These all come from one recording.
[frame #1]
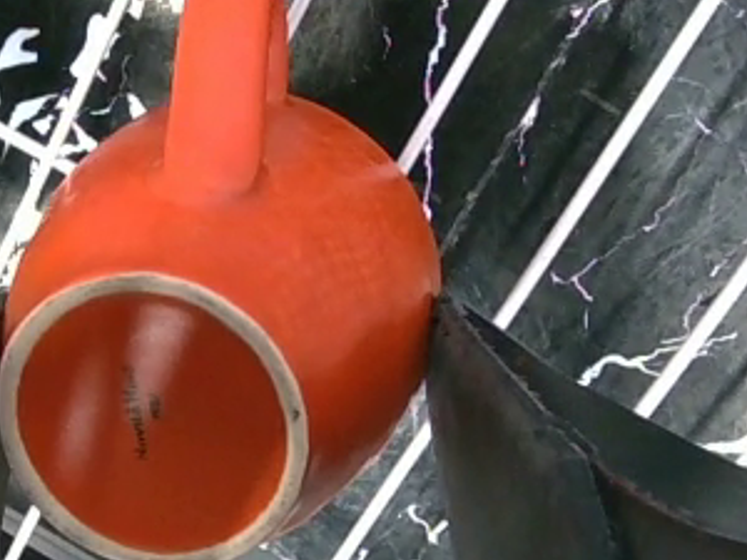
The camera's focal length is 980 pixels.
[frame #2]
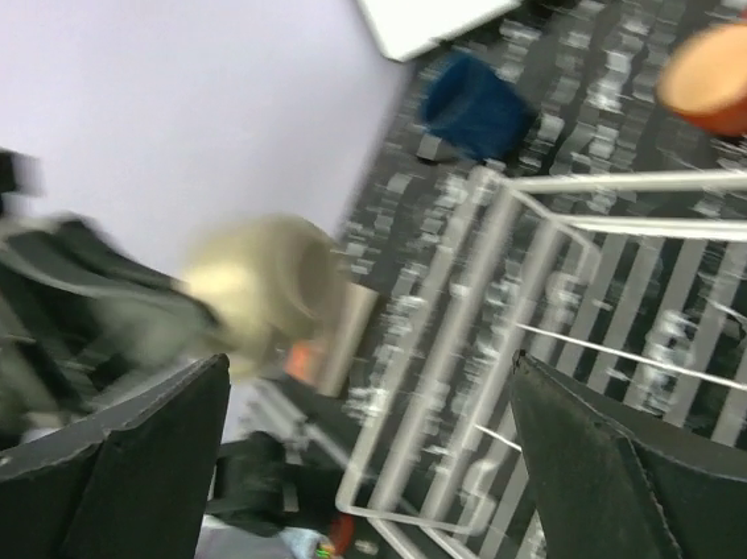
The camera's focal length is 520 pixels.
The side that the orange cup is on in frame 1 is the left.
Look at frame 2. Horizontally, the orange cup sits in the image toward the right.
